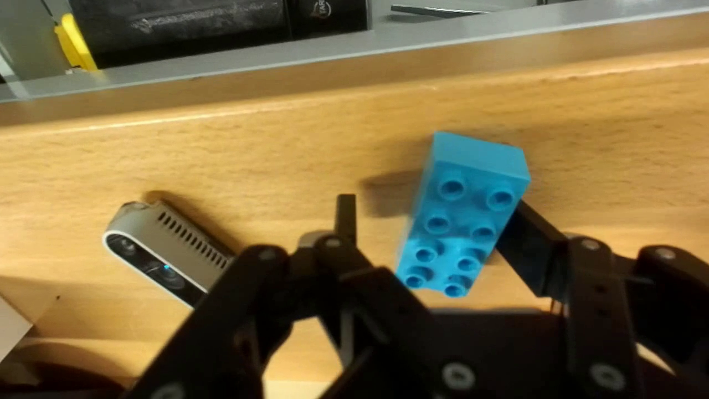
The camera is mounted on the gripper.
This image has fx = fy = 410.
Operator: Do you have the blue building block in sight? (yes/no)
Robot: yes
